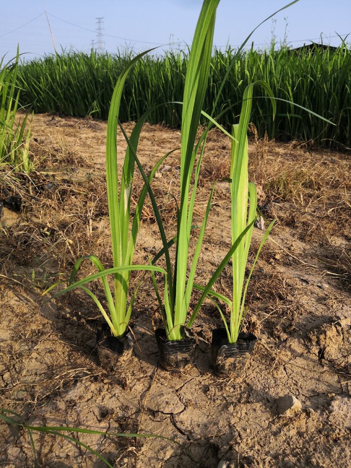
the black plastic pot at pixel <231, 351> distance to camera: 97.8 cm
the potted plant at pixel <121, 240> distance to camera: 93.1 cm
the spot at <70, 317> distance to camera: 114.9 cm
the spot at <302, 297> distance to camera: 120.0 cm
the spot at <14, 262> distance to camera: 130.5 cm
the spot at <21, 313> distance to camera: 115.4 cm
